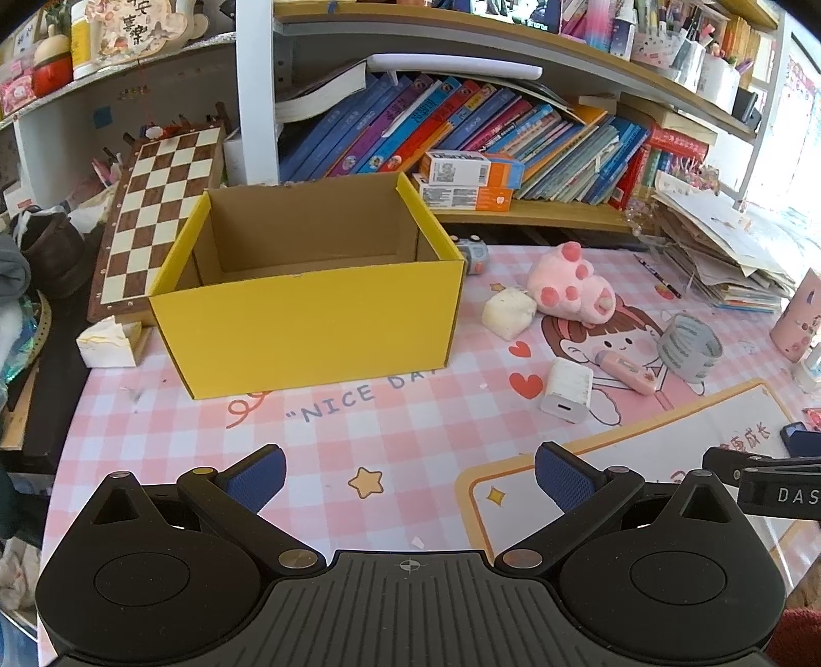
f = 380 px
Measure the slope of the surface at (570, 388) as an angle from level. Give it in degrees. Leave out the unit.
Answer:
3
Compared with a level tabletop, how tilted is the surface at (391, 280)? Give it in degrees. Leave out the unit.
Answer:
89
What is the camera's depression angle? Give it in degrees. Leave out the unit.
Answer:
42
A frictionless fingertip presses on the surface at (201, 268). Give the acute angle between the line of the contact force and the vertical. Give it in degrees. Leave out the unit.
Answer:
89
